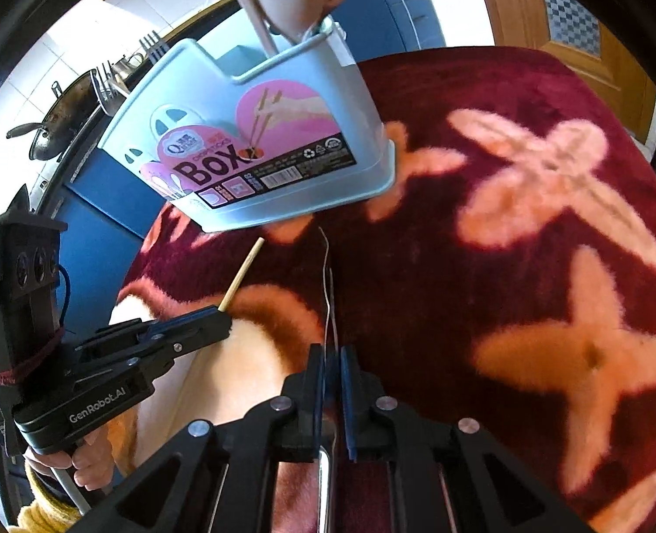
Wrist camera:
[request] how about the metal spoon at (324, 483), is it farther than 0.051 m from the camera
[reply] yes
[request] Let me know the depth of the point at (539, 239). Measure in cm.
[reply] Close to 10.2 cm.
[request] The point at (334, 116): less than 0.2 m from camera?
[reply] yes
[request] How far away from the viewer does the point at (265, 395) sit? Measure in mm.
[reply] Looks like 125 mm.
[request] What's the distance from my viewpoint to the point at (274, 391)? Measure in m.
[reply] Looks like 0.124 m.
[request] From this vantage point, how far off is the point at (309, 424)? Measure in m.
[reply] It's about 0.070 m away.
